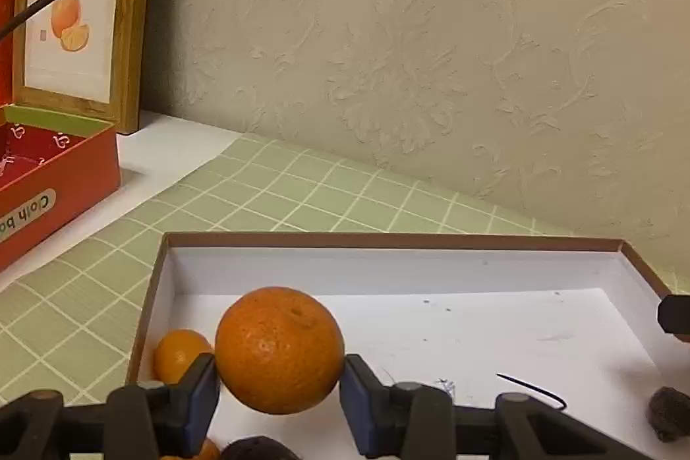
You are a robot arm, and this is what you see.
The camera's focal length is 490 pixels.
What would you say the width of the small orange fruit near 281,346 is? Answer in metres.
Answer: In reality, the small orange fruit near 281,346 is 0.037 metres wide.
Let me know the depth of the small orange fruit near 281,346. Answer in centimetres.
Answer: The small orange fruit near 281,346 appears at a camera distance of 13.3 centimetres.
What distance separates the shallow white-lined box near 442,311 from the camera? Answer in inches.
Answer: The distance from the camera to the shallow white-lined box near 442,311 is 11.8 inches.
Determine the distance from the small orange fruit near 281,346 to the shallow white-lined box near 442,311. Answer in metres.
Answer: Measured point to point, the small orange fruit near 281,346 and the shallow white-lined box near 442,311 are 0.195 metres apart.
